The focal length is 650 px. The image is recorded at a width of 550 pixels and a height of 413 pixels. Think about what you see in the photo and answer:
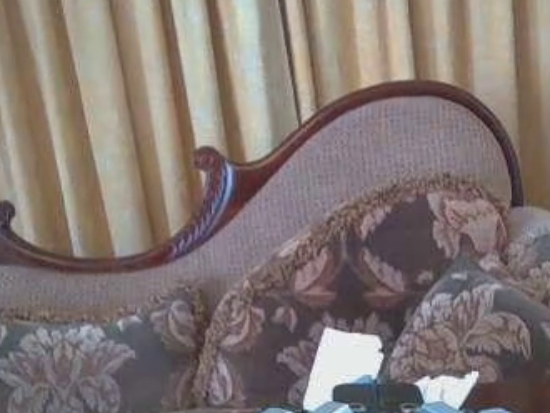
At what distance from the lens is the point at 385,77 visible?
2.194 meters

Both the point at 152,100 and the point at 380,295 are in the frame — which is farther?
the point at 152,100

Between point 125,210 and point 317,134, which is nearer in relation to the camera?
point 317,134

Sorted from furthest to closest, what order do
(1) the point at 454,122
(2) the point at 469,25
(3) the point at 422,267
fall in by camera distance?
1. (2) the point at 469,25
2. (1) the point at 454,122
3. (3) the point at 422,267

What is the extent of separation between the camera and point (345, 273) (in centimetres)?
144.6

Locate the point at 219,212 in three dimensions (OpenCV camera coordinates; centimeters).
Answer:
(-14.4, 1.7, 175.3)

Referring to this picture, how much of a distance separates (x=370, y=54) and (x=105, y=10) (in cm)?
86.7

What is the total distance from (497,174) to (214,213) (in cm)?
74.7

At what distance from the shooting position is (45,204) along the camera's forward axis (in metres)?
2.310

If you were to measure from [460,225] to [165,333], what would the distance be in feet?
2.388

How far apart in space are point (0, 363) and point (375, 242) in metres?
0.886

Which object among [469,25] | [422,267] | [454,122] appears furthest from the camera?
[469,25]

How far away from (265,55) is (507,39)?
80.3 centimetres

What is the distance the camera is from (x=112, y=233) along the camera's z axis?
91.51 inches

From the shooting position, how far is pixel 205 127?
7.232 ft

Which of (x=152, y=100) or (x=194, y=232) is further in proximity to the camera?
(x=152, y=100)

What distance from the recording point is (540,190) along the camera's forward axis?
2221mm

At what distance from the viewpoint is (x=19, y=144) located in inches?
88.78

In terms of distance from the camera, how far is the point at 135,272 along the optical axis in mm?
1758

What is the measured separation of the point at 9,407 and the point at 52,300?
29.4cm

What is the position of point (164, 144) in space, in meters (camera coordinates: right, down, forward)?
(-0.365, -0.206, 2.248)

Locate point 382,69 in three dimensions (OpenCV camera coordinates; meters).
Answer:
(0.364, -0.461, 2.204)

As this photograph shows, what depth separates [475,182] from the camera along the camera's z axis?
1467mm
